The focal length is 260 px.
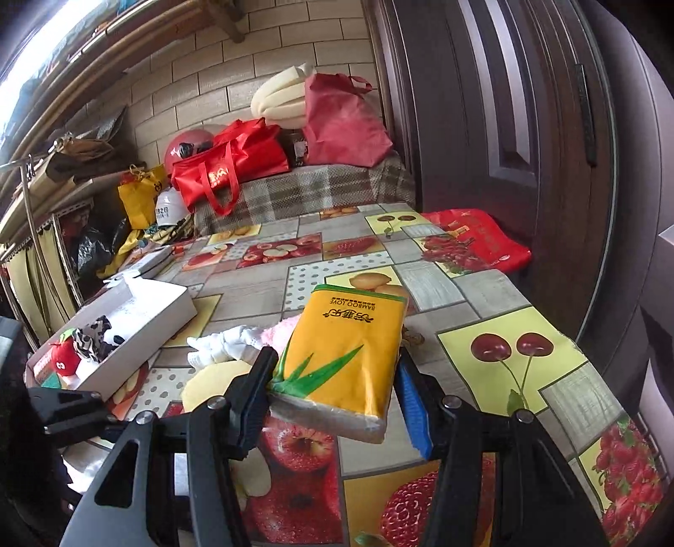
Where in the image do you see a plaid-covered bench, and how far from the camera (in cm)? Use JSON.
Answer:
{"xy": [312, 189], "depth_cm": 75.4}

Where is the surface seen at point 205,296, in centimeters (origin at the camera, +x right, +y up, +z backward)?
(-20.3, -1.7, -37.8)

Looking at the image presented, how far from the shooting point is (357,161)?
682 millimetres

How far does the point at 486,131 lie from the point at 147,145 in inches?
56.30

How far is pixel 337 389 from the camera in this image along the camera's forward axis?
92mm

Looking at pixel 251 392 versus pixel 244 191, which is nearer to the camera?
pixel 251 392

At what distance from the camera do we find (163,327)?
275 mm

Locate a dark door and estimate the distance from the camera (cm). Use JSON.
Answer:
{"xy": [497, 139], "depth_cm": 51.3}

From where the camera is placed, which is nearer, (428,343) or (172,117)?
(428,343)

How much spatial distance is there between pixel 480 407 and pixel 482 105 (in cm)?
77.2

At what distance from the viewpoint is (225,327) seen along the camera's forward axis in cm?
29.8

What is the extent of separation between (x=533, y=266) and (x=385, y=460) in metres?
0.59

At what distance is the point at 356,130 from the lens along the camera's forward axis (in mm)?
651

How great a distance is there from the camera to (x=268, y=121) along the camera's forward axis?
0.75 meters

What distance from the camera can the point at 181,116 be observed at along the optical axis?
2.838 ft

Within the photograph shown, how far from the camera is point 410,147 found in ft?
2.38

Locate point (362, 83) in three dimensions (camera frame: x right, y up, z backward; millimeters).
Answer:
(113, 802, -799)

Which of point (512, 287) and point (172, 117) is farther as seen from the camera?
point (172, 117)

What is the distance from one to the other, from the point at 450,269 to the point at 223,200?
715mm
